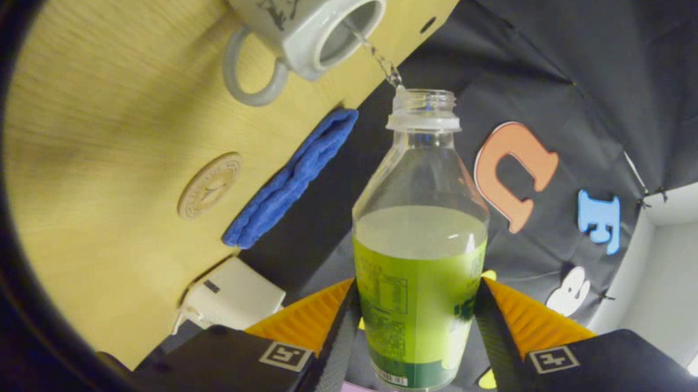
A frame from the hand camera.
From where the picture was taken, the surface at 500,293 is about 0.115 m away.
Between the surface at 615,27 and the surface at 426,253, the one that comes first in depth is the surface at 426,253.
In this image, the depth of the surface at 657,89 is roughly 0.455 m.
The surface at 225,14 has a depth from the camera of 0.109 m.
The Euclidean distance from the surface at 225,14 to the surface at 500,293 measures 0.209 m.
